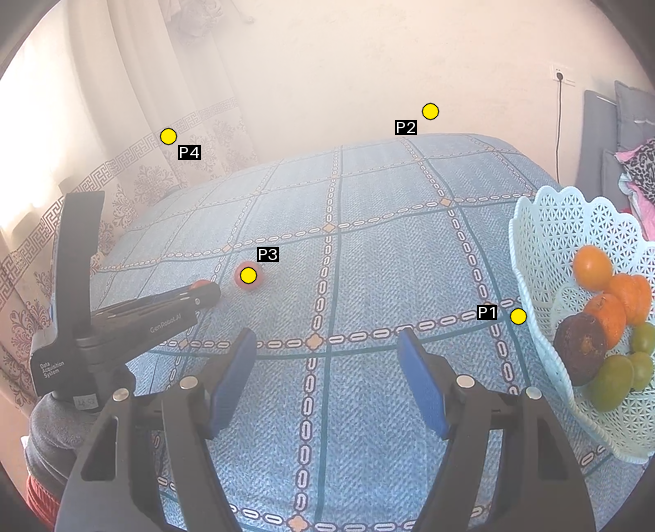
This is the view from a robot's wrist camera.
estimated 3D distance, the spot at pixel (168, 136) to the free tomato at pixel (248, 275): 68.3cm
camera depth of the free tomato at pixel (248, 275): 21.7cm
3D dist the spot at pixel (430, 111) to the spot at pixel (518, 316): 101.5cm
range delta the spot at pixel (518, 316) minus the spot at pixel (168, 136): -44.9cm
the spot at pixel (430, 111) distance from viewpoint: 82.5cm
